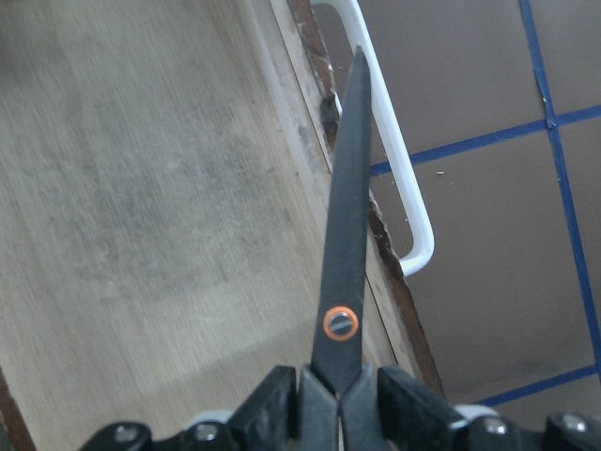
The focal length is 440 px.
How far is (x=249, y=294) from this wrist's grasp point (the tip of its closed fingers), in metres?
0.12

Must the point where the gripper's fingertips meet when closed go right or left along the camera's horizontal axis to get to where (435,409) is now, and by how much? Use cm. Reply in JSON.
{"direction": "right", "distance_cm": 2.2}

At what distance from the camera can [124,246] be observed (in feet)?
0.82

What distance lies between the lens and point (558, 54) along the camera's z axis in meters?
0.39

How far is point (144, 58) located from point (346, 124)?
0.17m

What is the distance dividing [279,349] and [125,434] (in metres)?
0.18

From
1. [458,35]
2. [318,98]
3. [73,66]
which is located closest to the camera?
[318,98]

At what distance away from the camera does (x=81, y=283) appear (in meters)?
0.25

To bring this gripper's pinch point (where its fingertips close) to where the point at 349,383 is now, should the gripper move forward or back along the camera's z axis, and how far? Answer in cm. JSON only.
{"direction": "back", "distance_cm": 3.0}

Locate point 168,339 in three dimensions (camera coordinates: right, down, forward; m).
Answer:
(-0.079, 0.067, 0.258)

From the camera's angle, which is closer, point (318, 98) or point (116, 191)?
point (318, 98)

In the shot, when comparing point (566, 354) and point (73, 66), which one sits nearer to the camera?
point (73, 66)

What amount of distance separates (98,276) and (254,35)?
167 millimetres

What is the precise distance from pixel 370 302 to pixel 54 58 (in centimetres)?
22.1

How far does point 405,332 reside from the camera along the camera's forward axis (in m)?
0.22

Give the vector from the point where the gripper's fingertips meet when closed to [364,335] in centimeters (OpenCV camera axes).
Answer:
(2.5, 0.6, 9.7)

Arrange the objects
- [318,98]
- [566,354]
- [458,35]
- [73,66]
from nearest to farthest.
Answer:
[318,98] < [73,66] < [458,35] < [566,354]

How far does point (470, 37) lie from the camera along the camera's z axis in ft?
1.26

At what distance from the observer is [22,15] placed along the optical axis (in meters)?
0.23

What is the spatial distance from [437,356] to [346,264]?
1.051 ft

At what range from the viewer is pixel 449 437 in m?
0.10

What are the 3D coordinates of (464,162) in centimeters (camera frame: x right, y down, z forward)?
(14.7, -5.9, 39.4)

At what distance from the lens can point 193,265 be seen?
25.8cm

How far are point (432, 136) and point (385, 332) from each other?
0.692ft

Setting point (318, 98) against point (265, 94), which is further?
point (265, 94)

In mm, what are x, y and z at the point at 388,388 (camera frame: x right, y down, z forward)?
(27, 50, 136)

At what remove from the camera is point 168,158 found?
25.1cm
